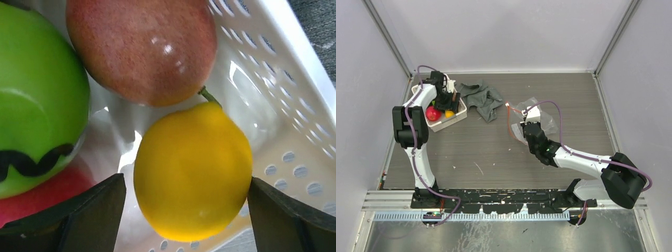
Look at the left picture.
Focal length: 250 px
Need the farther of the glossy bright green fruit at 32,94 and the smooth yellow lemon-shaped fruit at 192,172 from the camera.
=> the smooth yellow lemon-shaped fruit
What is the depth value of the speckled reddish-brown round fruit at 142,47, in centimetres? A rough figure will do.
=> about 9 centimetres
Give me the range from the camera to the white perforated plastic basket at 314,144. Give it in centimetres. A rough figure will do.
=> about 14 centimetres
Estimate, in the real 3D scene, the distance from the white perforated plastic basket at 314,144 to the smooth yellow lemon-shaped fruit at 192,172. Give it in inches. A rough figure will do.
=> about 3 inches
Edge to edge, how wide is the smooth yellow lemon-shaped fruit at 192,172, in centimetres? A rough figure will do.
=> about 6 centimetres
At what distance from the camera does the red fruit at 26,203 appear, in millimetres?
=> about 112 millimetres
